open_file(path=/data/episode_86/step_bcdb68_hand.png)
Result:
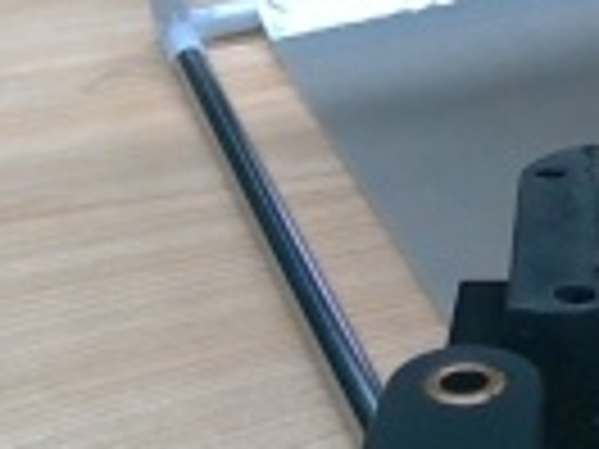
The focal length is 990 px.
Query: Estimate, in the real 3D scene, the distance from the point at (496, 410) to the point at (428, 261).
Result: about 18.3 centimetres
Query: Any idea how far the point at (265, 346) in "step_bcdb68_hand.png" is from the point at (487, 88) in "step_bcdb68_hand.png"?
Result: about 12.3 centimetres
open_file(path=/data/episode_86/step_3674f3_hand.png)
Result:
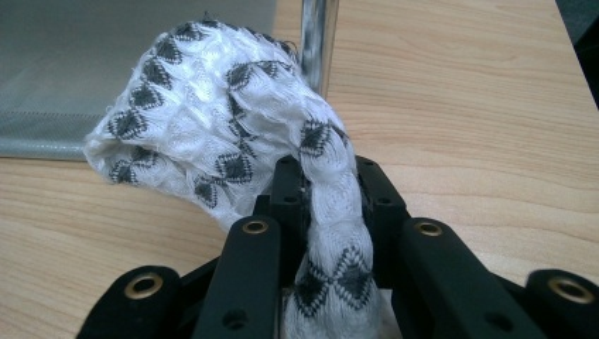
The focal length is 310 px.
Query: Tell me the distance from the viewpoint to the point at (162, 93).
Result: about 9.1 centimetres
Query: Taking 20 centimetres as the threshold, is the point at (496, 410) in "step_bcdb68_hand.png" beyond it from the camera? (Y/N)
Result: N
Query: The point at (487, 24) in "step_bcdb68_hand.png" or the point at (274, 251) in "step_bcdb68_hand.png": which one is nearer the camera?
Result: the point at (274, 251) in "step_bcdb68_hand.png"
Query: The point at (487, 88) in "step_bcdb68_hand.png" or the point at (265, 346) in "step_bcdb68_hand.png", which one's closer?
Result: the point at (265, 346) in "step_bcdb68_hand.png"
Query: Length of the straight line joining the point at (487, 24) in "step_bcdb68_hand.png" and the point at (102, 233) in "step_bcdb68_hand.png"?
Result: about 15.1 centimetres
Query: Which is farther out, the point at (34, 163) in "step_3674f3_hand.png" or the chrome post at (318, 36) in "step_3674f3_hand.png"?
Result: the point at (34, 163) in "step_3674f3_hand.png"
